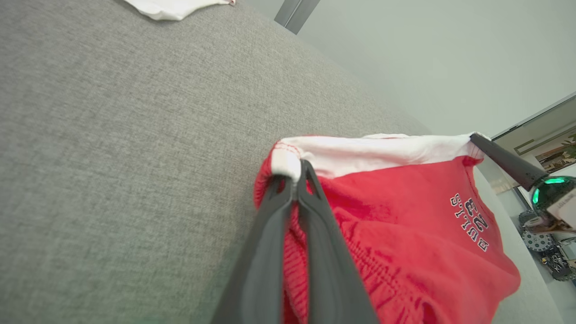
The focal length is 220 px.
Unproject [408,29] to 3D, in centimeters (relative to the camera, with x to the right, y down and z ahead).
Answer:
(32.9, -34.4, 58.9)

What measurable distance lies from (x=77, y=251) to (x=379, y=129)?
0.906ft

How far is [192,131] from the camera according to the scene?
0.401 feet

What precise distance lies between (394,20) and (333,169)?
614 mm

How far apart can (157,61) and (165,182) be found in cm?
8.1

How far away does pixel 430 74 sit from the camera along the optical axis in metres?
0.698

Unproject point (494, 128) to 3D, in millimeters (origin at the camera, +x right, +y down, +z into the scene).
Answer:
(853, -110, 881)

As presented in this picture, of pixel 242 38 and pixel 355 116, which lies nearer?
pixel 242 38

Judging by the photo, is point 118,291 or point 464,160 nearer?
point 118,291

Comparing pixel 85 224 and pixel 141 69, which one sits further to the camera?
pixel 141 69

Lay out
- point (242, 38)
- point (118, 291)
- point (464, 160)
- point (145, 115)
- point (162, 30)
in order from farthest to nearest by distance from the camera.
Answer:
point (464, 160) → point (242, 38) → point (162, 30) → point (145, 115) → point (118, 291)

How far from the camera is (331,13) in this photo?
563 millimetres

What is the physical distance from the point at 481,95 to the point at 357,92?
74.9cm

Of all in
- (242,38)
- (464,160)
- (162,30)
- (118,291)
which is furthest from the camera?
(464,160)

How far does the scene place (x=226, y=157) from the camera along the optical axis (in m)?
0.126

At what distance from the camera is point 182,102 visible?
0.420 ft

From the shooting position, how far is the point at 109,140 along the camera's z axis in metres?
0.097

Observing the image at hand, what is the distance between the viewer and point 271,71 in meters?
0.199

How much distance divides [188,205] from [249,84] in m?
0.106

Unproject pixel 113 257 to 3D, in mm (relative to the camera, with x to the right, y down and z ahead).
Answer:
(-65, 38, 79)

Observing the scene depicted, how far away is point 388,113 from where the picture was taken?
0.331m

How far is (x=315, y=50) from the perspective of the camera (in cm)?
31.2

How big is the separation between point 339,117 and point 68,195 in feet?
0.675
